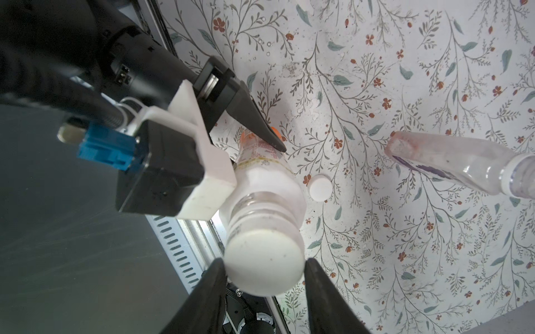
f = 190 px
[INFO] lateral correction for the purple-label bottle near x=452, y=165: right
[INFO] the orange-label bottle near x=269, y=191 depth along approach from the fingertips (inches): 1
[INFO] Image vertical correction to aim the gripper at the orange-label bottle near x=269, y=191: up
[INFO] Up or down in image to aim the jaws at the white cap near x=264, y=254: up
